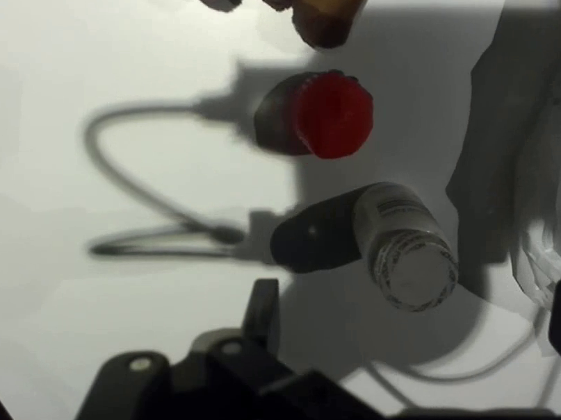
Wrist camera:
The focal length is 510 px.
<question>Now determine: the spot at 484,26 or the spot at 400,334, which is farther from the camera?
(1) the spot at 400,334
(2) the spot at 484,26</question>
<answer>(1)</answer>
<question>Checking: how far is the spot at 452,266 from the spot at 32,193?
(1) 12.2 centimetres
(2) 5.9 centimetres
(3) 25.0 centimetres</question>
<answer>(3)</answer>
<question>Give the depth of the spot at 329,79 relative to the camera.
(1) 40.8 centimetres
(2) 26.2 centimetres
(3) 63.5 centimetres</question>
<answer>(2)</answer>
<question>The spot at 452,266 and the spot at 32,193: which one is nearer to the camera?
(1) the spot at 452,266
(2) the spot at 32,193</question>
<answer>(1)</answer>
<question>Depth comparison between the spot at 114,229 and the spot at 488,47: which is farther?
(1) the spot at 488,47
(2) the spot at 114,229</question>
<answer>(2)</answer>
